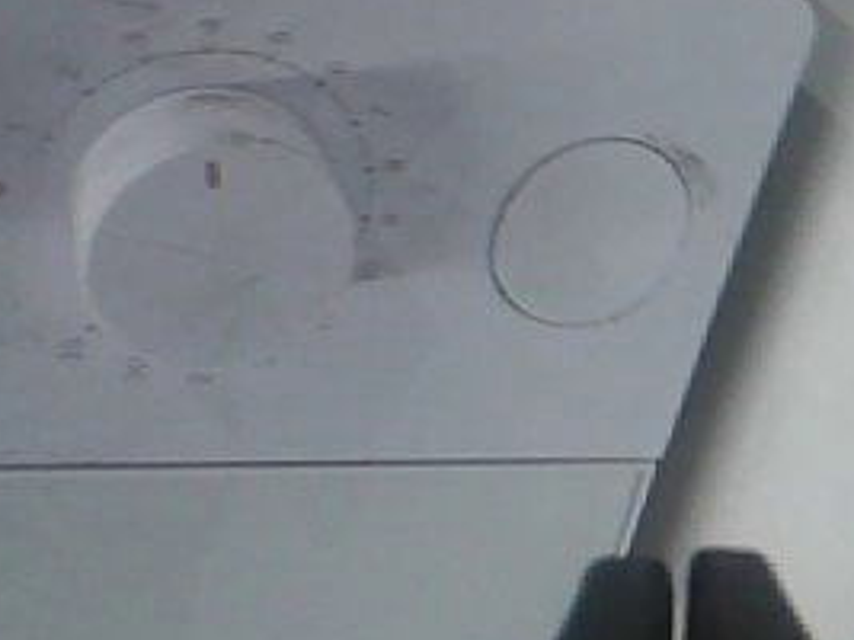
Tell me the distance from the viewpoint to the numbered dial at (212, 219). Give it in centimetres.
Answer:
Approximately 21.6 centimetres
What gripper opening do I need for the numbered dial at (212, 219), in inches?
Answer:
Approximately 1.4 inches
